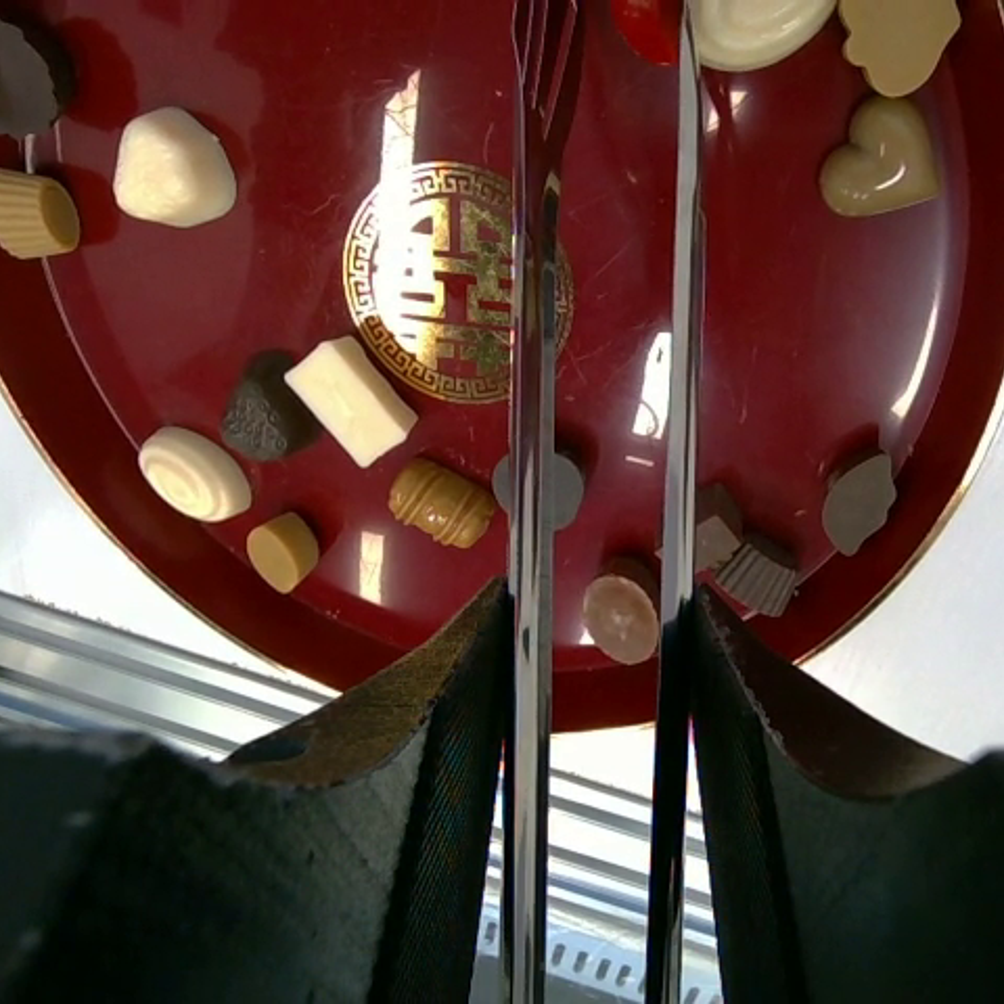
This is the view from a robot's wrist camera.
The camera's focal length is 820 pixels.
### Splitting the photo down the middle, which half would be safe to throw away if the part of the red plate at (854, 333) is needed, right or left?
left

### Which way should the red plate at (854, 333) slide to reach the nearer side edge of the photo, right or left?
right

